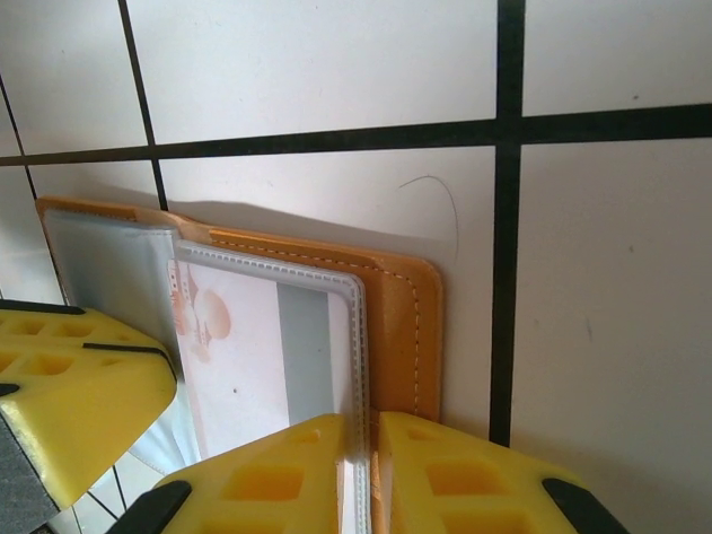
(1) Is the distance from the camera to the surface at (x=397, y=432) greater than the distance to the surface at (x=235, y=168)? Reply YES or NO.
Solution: NO
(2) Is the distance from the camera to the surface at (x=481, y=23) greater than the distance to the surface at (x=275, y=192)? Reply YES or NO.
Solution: NO
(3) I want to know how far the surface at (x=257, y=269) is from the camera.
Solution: About 10.2 centimeters from the camera.
